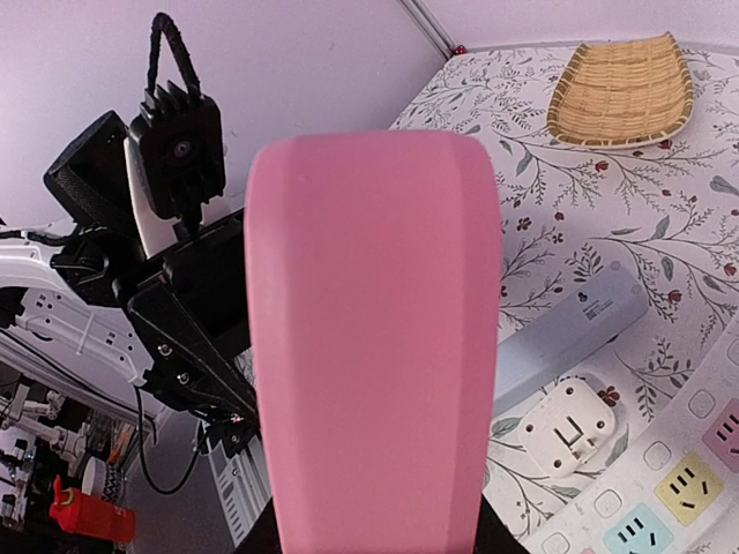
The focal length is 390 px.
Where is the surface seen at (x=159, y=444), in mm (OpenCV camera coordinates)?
(-424, 342, 660)

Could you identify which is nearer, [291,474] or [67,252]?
[291,474]

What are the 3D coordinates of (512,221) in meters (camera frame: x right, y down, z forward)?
(0.147, -0.056, 0.392)

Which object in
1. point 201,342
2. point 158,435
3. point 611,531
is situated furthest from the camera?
point 158,435

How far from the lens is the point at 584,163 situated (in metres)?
0.363

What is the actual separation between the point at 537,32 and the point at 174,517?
1.008 metres

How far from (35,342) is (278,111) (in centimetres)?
63.5

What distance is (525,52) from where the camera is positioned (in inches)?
21.29

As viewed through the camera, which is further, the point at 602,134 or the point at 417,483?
the point at 602,134

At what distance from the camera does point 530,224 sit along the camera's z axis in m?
0.373

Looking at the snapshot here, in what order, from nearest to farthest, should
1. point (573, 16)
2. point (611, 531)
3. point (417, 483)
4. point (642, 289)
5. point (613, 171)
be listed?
1. point (417, 483)
2. point (611, 531)
3. point (642, 289)
4. point (613, 171)
5. point (573, 16)

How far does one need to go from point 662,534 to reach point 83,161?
1.282ft

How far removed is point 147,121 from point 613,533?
12.23 inches

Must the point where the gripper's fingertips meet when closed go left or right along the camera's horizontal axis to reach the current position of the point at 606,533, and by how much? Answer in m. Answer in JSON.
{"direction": "right", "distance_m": 0.139}

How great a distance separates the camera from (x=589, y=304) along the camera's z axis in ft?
0.864

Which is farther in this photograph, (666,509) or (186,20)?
(186,20)

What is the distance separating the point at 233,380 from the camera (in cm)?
14.2

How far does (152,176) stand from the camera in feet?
0.436

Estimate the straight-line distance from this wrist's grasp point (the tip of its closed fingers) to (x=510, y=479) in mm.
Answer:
220

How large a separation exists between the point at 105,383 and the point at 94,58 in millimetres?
602

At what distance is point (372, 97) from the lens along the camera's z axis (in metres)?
0.729

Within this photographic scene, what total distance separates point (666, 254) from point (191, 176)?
1.100 feet

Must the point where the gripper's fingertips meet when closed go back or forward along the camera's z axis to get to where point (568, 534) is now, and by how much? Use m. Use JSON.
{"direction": "forward", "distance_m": 0.092}

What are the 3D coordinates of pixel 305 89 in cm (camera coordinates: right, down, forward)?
(-12.1, -33.9, 66.0)

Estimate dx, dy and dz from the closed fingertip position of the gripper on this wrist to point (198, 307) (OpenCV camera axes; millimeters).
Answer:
(-86, -36, 86)

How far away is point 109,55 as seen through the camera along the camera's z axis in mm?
466

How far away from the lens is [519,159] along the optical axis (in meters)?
0.431
